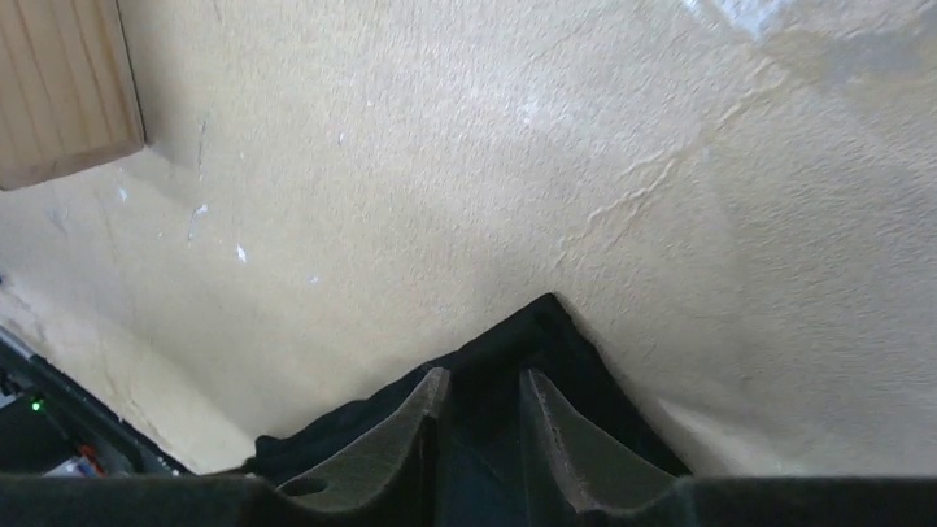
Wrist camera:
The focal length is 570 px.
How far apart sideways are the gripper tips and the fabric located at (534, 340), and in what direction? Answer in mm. Roughly 12 mm to the right.
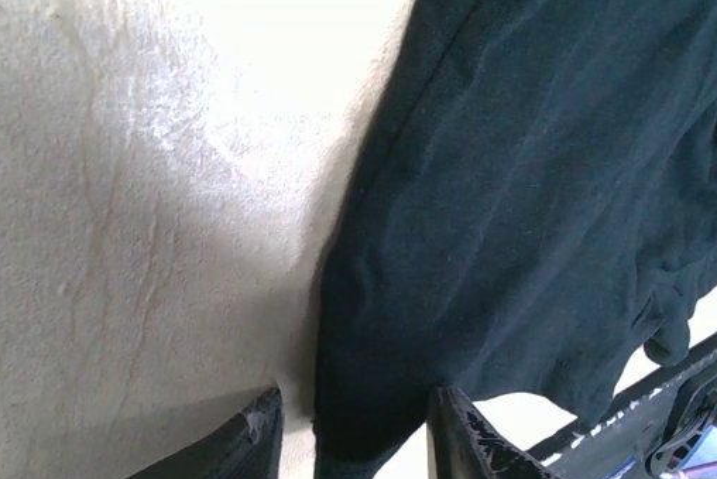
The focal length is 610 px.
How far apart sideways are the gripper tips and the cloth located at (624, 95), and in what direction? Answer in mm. Roughly 71 mm to the right.
